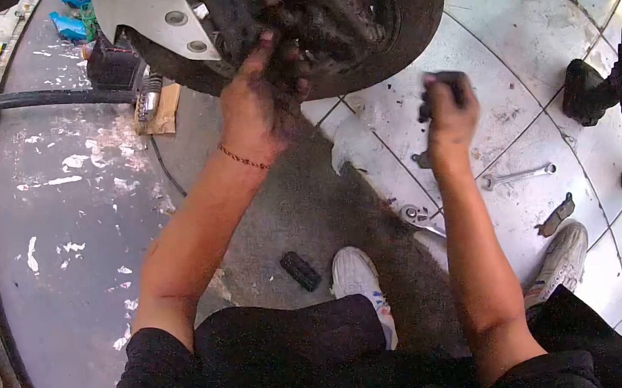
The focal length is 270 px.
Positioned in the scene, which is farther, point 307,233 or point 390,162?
point 307,233

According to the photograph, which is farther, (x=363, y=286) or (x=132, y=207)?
(x=132, y=207)

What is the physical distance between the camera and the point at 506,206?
0.401 m

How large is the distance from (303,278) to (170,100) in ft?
2.378

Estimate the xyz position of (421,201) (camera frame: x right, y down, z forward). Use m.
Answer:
(0.213, 0.014, 0.478)

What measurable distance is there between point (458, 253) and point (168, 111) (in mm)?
914

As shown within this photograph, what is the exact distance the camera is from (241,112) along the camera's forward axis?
22.4 centimetres

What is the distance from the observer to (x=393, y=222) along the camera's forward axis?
511 mm

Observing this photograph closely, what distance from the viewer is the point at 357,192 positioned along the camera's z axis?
54.2cm

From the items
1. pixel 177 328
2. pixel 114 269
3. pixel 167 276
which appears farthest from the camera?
pixel 114 269

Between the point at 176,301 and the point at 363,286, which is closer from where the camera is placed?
the point at 176,301

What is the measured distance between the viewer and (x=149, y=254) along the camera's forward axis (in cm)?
26.3

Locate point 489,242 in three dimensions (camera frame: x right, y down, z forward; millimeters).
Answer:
(214, 58, 261)

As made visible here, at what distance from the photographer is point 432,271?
0.486m

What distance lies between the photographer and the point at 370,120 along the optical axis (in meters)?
0.506

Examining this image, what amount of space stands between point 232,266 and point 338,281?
0.366 metres

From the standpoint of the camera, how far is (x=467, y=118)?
0.244 m

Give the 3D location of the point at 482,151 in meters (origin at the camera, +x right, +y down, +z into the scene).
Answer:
(0.317, -0.079, 0.412)

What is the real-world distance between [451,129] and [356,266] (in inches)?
13.95

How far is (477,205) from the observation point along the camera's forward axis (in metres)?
0.267

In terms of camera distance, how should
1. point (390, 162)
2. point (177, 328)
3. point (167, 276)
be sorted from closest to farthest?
point (177, 328) → point (167, 276) → point (390, 162)

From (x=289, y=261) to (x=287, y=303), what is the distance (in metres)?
0.121

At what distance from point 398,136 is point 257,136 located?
33.6 cm
